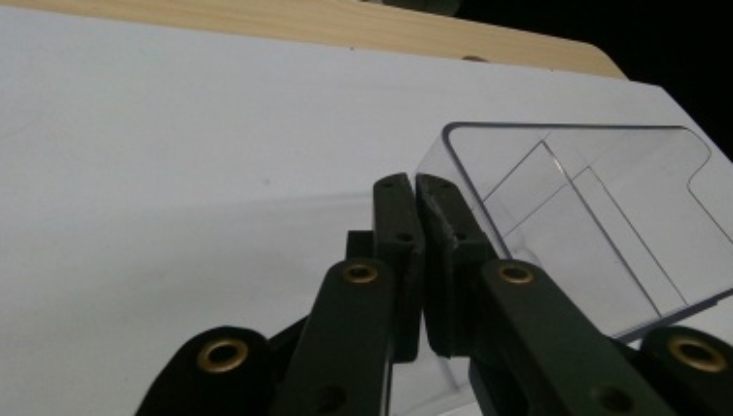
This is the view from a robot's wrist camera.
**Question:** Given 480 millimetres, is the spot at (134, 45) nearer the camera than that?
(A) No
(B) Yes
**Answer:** (B)

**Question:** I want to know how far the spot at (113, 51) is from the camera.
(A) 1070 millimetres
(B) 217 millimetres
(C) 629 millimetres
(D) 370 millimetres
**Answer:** (B)

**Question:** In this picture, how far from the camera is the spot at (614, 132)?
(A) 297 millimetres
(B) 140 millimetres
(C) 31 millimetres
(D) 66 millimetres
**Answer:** (B)

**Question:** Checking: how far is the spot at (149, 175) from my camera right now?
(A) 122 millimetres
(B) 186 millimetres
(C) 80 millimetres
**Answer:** (B)

